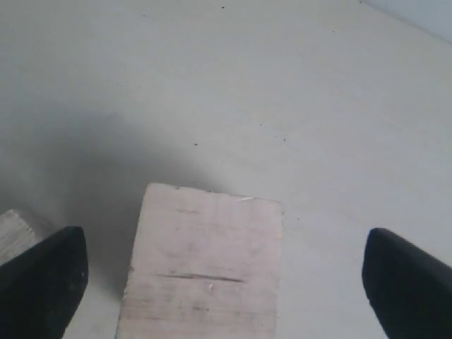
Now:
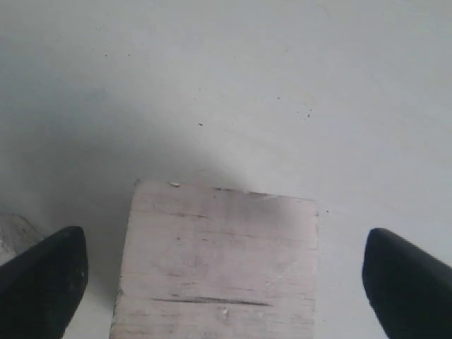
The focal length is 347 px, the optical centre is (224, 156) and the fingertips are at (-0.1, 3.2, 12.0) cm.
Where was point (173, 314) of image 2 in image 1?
[171, 287]
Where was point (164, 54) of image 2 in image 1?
[167, 86]
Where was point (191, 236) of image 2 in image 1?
[187, 227]
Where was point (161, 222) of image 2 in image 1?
[165, 215]
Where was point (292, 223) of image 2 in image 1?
[263, 219]
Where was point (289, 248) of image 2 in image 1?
[261, 238]
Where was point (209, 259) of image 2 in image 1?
[200, 245]
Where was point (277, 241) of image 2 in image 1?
[252, 232]
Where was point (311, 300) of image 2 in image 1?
[276, 278]
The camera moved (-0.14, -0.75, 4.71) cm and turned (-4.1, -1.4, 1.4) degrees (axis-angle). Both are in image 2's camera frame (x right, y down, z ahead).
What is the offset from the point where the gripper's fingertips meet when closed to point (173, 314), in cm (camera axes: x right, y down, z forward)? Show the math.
In image 1: (171, 287)
Lens distortion: small
With the camera's turn undone = (171, 287) rotated by (4.1, 1.4, -1.4) degrees = (184, 260)
Shift in y = 260 − 314 = -54 px
Pixels from centre = 260 − 156 = 104 px
Depth = (focal length × move down − pixels from centre × move ahead) / shift = (347 × (-0.75) − 104 × 4.71) / (-54) = (-260.25 − 489.84) / (-54) = -750.09 / (-54) = 13.9 cm
Right of the camera = (x − centre x) × depth / focal length = (173 − 224) × 13.9 / 347 = -2.0 cm
Down from the camera = (y − centre y) × depth / focal length = (314 − 156) × 13.9 / 347 = 6.3 cm
Offset = (right, down, depth) − fingertips = (-2.0, 6.3, 13.9) − (-0.1, 3.2, 12.0) = (-1.9, 3.1, 1.9) cm
Would closing now pinch that exact spot? no
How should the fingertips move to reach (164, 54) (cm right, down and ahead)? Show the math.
In image 1: (167, 86)
Lens distortion: small
With the camera's turn undone = (167, 86) rotated by (4.1, 1.4, -1.4) degrees = (173, 61)
Shift in x = 173 − 164 = 9 px, too small to triangulate
Estimated depth ≈ 24.6 cm
Right of the camera = (x − centre x) × depth / focal length = (164 − 224) × 24.6 / 347 = -4.3 cm
Down from the camera = (y − centre y) × depth / focal length = (54 − 156) × 24.6 / 347 = -7.2 cm
Offset = (right, down, depth) − fingertips = (-4.3, -7.2, 24.6) − (-0.1, 3.2, 12.0) = (-4.2, -10.4, 12.6) cm
Would closing now pinch that exact spot? no
